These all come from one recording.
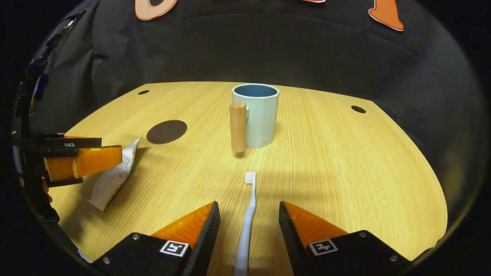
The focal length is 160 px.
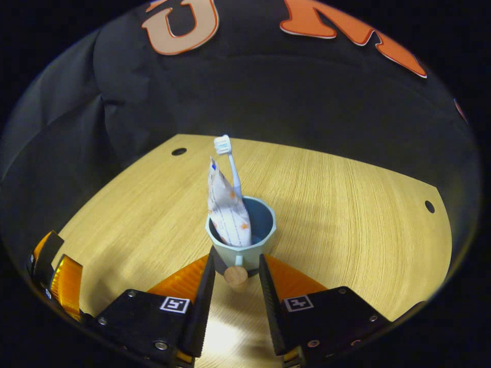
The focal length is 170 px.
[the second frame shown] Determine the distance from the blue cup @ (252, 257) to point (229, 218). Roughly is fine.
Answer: 49 mm
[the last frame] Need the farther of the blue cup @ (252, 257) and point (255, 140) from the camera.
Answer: Point (255, 140)
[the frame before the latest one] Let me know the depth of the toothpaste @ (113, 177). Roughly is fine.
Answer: 180 mm
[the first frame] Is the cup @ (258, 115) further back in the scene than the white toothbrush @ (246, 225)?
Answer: Yes
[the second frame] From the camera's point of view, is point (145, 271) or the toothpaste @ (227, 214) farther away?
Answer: Point (145, 271)
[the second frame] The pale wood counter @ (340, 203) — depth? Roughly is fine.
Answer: 252 mm
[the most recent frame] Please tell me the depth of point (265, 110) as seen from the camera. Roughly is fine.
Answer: 349 mm
